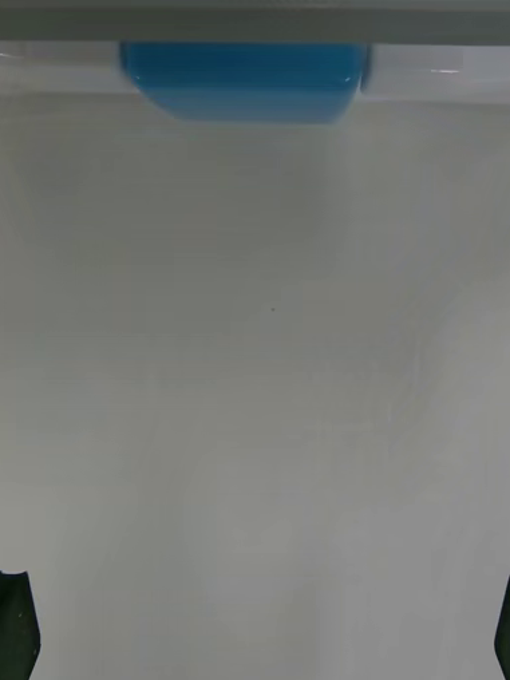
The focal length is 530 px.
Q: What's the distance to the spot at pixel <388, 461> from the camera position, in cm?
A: Approx. 22.7 centimeters.
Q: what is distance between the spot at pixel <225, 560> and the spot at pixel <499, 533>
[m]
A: Approx. 0.124 meters.
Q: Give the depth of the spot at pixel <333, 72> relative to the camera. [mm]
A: Approx. 100 millimeters.
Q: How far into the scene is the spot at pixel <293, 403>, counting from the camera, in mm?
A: Approx. 225 millimeters.
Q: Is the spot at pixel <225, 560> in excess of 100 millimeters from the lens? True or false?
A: True.
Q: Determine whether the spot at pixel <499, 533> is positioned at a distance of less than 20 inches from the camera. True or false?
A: True.
